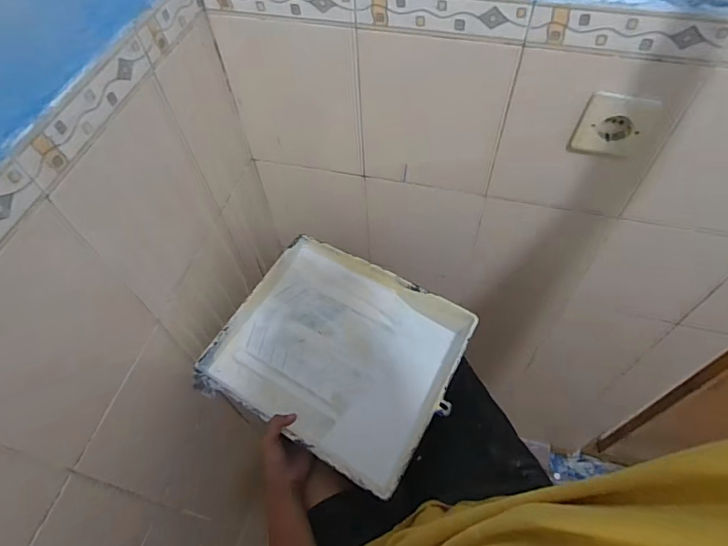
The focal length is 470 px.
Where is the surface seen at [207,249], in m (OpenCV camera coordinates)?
(-0.239, -0.036, 0.717)

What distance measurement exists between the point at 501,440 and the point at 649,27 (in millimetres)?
534

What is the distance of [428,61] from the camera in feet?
2.083

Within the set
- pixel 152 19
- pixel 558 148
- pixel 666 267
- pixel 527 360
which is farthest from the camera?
pixel 527 360

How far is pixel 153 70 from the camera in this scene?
0.533 meters

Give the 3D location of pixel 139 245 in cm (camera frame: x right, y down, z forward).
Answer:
(-26.7, -3.2, 55.7)

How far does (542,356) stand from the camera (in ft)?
3.718

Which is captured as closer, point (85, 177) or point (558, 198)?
point (85, 177)

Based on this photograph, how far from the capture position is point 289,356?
73.2 cm

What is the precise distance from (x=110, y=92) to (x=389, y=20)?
12.51 inches

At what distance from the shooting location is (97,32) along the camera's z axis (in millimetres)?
451

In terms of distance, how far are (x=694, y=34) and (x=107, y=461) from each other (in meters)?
0.823

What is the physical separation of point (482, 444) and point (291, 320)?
0.344m

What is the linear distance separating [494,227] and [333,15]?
416 mm

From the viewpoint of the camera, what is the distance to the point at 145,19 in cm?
50.5

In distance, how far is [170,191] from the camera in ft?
1.966

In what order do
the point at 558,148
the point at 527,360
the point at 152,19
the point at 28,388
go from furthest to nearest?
the point at 527,360 > the point at 558,148 > the point at 152,19 > the point at 28,388

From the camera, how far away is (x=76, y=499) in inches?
21.38

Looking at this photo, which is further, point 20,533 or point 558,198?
point 558,198

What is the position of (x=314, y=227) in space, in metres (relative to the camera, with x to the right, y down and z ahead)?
(-0.109, -0.100, 1.036)

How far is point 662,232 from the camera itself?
0.838 metres

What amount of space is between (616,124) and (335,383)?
51.7 centimetres
